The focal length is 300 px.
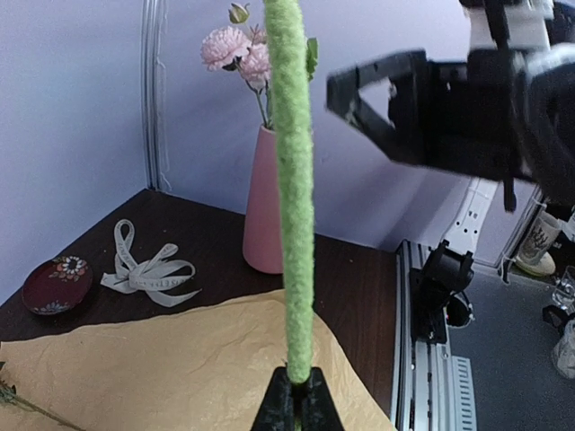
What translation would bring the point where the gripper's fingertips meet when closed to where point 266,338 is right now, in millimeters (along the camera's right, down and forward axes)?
(-45, 121, 342)

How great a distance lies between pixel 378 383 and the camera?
15.93 inches

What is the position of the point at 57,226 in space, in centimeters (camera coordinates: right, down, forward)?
(-51.7, 0.5, 51.9)

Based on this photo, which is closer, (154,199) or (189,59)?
(189,59)

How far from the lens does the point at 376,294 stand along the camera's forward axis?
571 mm

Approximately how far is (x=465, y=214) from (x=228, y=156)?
56.4cm

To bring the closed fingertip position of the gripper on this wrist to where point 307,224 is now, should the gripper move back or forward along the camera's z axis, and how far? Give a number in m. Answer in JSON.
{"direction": "back", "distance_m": 0.032}

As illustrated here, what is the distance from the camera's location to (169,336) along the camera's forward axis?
42.0cm

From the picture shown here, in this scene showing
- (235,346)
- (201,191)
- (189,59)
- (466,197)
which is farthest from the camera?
(201,191)

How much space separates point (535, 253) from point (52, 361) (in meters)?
1.089

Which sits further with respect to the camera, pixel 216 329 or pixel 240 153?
pixel 240 153

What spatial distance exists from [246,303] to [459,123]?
433 mm

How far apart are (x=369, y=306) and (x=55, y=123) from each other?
72.1 cm

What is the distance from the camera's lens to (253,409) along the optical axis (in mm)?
348

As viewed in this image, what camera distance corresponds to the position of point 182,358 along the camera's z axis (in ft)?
1.294

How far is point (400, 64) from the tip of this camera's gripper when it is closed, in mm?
143

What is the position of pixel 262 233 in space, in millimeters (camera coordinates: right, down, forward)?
(-58, 15, 530)

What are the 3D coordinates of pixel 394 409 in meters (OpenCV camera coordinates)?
(0.144, 0.268, 0.367)

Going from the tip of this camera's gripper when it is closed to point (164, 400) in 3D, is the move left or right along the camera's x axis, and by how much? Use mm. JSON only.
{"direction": "left", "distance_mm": 177}

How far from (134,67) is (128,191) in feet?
1.087

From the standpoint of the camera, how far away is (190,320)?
17.81 inches

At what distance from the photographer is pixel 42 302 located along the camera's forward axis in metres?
0.403

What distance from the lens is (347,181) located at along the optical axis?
0.703 m

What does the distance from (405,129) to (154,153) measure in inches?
31.50

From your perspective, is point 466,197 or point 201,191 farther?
point 201,191

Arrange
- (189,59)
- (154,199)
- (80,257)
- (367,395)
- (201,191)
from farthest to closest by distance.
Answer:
(201,191)
(154,199)
(189,59)
(80,257)
(367,395)

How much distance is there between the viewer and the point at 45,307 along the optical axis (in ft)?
1.298
